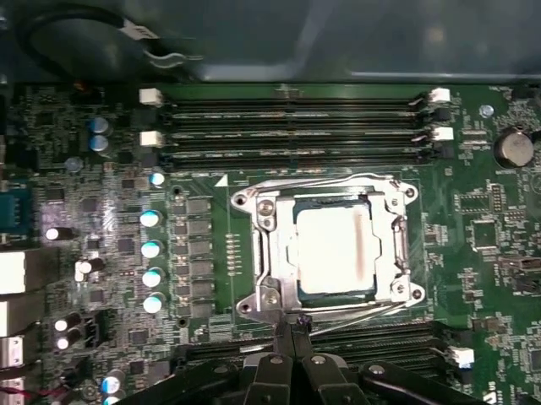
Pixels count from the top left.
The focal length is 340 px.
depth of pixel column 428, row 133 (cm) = 17.8
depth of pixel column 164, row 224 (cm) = 17.1
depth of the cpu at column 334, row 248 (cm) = 17.3
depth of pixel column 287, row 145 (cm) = 17.8
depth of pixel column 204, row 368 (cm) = 10.0
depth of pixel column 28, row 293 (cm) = 14.8
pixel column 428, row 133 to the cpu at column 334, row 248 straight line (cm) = 8.0
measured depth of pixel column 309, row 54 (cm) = 16.0
